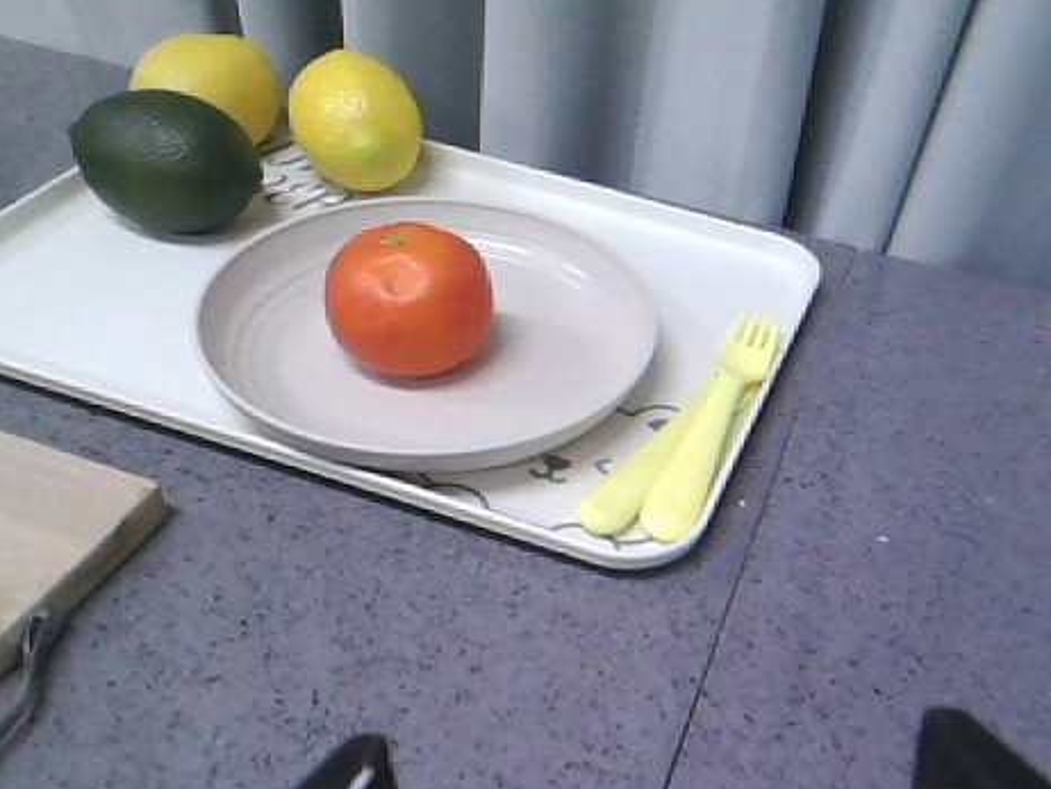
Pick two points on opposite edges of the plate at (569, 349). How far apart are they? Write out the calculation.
True span ≈ 19.4 cm
Opposite edges: (199, 334), (656, 334)
Apparent span = 656 - 199 = 457 px
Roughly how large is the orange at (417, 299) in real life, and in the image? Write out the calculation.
True span ≈ 6.8 cm
Opposite edges: (326, 299), (492, 299)
Apparent span = 492 - 326 = 166 px
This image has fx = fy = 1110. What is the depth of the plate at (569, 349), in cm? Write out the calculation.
Distance from the camera = focal length × true span / apparent span = 1110 × 19.4 / 457 = 47.1 cm
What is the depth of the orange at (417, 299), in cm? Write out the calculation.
Distance from the camera = focal length × true span / apparent span = 1110 × 6.8 / 166 = 45.5 cm
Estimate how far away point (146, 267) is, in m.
0.55
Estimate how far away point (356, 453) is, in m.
0.42
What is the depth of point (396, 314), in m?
0.45
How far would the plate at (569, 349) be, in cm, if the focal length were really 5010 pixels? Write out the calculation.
Distance from the camera = focal length × true span / apparent span = 5010 × 19.4 / 457 = 212.7 cm
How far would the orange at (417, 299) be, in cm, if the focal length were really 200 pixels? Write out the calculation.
Distance from the camera = focal length × true span / apparent span = 200 × 6.8 / 166 = 8.2 cm
